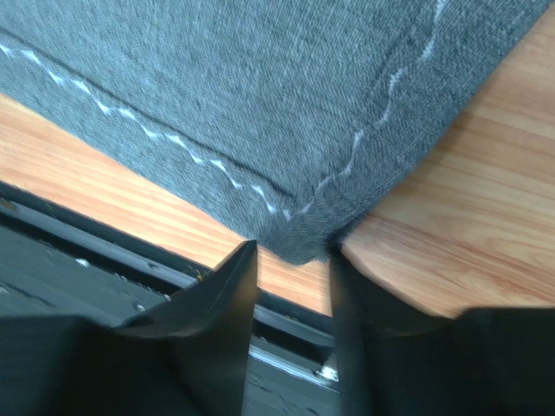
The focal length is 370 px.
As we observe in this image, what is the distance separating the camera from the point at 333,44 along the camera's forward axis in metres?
0.113

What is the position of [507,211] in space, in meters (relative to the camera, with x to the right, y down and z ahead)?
(0.079, 0.001, 0.124)

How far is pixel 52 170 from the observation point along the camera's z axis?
196mm

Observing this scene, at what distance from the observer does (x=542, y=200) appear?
0.117m

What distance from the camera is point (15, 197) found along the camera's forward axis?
233 millimetres

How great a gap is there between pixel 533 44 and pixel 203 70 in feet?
0.335

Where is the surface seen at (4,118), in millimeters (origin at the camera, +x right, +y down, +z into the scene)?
(-133, -44, 186)

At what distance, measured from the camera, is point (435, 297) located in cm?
15.5

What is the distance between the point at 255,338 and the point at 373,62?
0.538 ft

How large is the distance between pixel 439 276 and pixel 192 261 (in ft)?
0.399

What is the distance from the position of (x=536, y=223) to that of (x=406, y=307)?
7.4cm

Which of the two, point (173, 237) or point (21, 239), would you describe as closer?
point (173, 237)

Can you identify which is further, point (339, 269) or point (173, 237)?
point (173, 237)

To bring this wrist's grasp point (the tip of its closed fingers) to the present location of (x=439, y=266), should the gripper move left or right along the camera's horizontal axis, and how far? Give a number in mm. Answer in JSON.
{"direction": "right", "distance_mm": 60}

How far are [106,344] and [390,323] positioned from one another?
0.049 metres

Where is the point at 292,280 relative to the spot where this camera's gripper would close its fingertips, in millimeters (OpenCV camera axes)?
(2, 18, 31)

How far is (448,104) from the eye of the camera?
0.361 ft

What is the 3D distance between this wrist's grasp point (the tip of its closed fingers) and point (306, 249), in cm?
1.2

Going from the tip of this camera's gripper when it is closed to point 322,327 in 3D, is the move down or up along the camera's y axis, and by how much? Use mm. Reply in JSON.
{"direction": "down", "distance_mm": 46}

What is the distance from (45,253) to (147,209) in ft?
0.344

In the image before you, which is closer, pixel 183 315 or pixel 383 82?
pixel 183 315

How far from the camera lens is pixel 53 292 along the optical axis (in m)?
0.265

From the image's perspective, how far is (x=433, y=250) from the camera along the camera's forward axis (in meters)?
0.143

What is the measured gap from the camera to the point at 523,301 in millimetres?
141

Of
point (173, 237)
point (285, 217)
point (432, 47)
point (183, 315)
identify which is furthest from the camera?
point (173, 237)

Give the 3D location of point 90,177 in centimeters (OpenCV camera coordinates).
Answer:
(-9.3, -1.5, 18.9)

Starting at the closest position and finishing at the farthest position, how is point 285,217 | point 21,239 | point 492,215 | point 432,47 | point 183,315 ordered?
point 183,315 → point 432,47 → point 492,215 → point 285,217 → point 21,239
